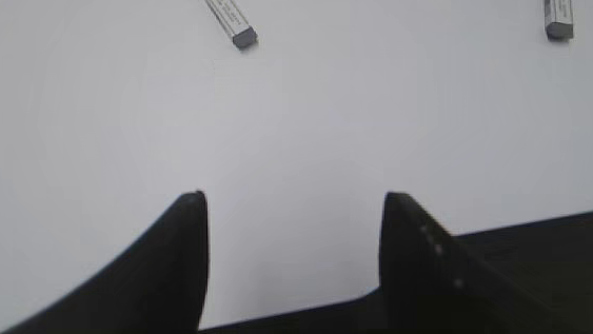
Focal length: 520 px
Prompt: Would the grey-ended white eraser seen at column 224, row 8 survive a crop that discards everything to the right of the gripper?
Response: yes

Prompt: If only the gripper can be moved, which way, right or left, should it go in the camera image to line up with the grey-ended white eraser?
Response: left

